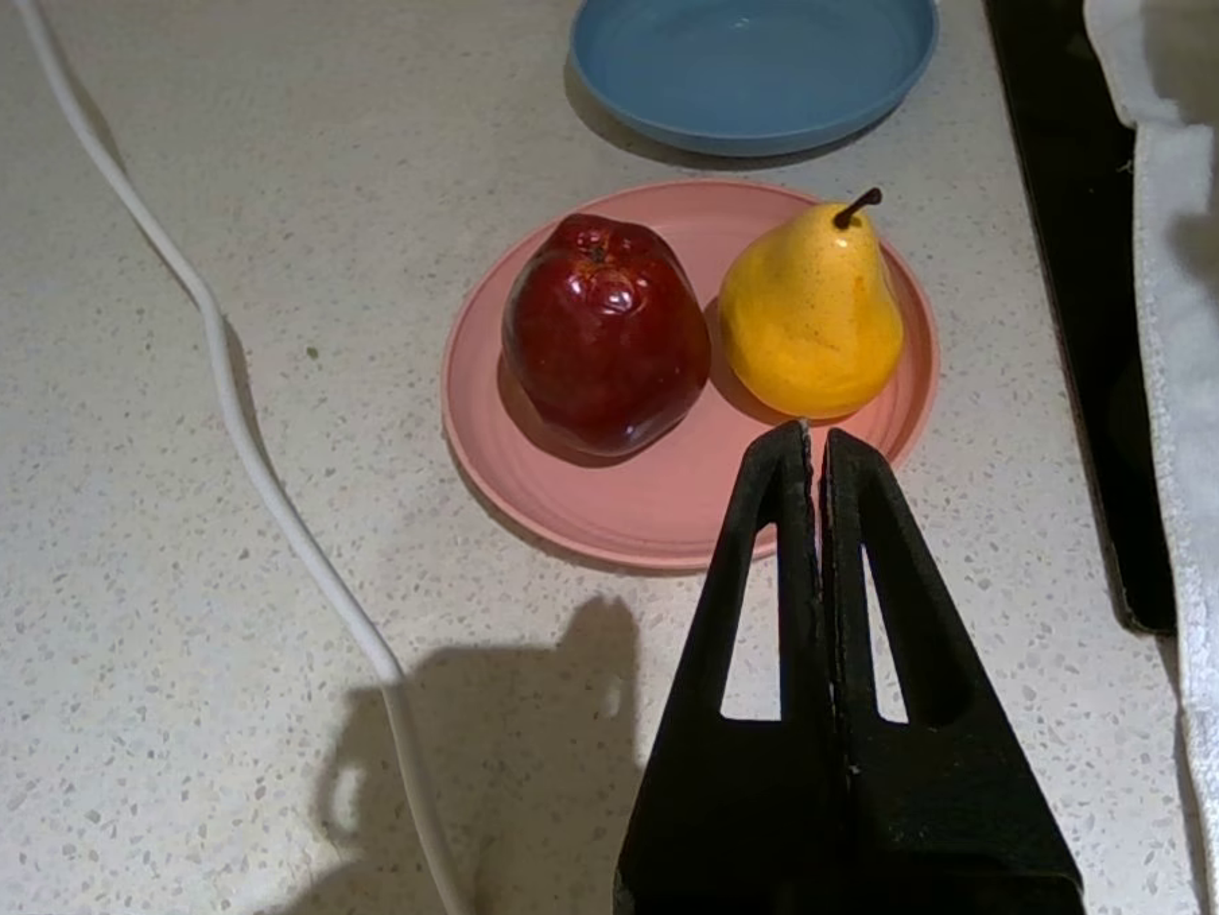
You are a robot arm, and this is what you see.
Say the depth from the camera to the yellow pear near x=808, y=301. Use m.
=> 0.293 meters
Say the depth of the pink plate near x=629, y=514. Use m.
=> 0.326 meters
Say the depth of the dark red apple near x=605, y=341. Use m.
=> 0.281 meters
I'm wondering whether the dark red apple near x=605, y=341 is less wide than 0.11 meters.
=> Yes
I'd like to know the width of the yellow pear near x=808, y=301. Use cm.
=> 6.2 centimeters
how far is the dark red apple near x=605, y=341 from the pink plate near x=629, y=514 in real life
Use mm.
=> 72 millimeters
